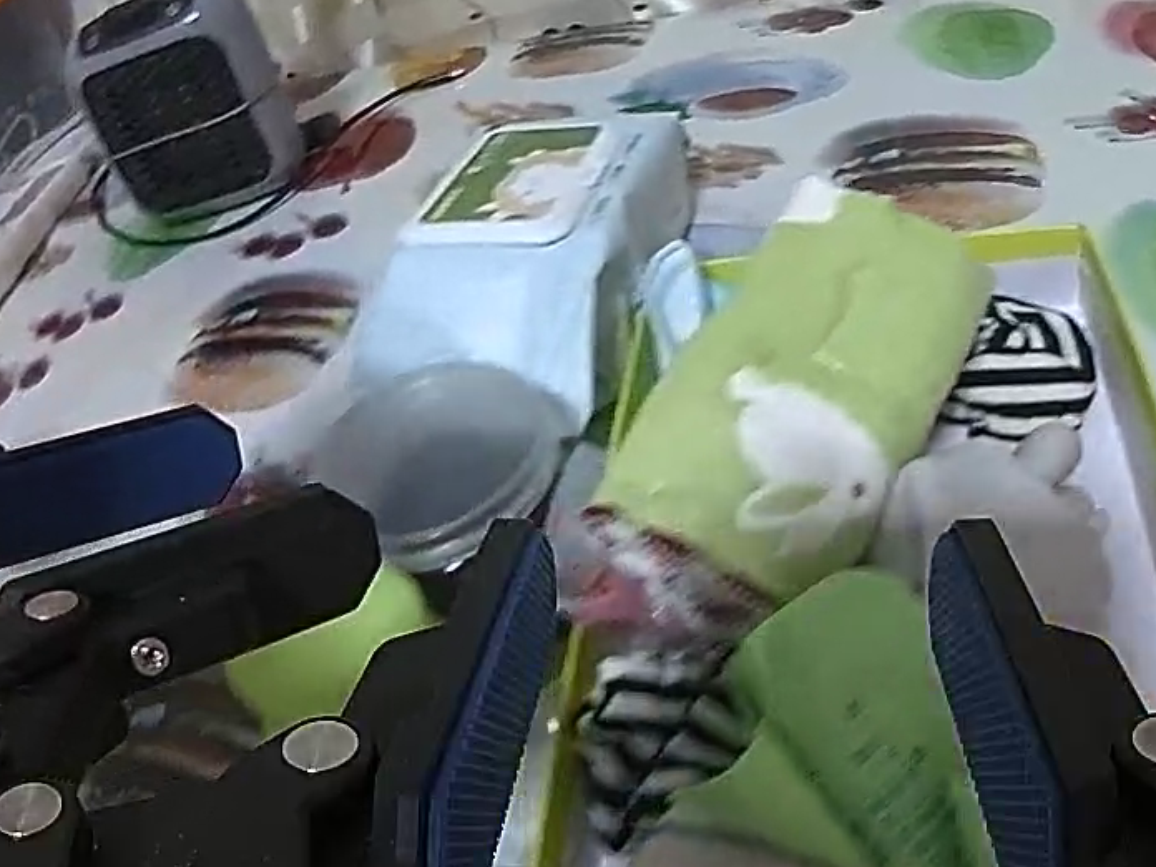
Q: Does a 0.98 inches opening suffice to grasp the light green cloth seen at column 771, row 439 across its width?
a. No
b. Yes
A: a. No
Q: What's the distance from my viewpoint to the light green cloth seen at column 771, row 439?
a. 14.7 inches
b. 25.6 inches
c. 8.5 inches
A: c. 8.5 inches
